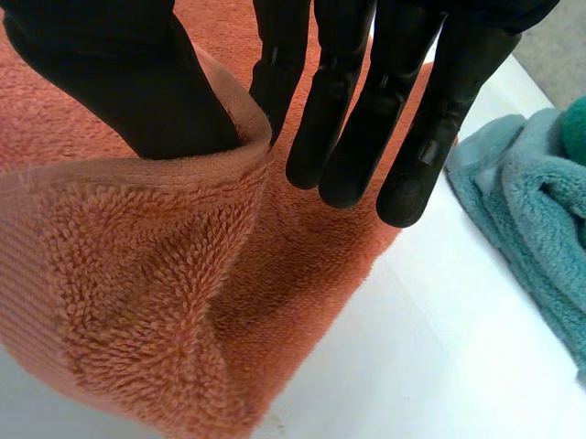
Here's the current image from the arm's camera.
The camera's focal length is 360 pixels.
Between the spot at pixel [553, 203] and the spot at pixel [21, 417], which is further from where the shot was taken? The spot at pixel [553, 203].
Between the spot at pixel [62, 421] and the spot at pixel [21, 417], how far is it? 1.2 cm.
Camera distance of the spot at pixel [472, 313]? 22.5 cm.
Which of the spot at pixel [569, 69] or the spot at pixel [21, 409] is the shorter distance from the camera? The spot at pixel [21, 409].
How far is the spot at pixel [62, 421] from me, looking through this camera? 11.7 cm.
What's the distance from my viewpoint to the spot at pixel [568, 386]? 24.1 cm.
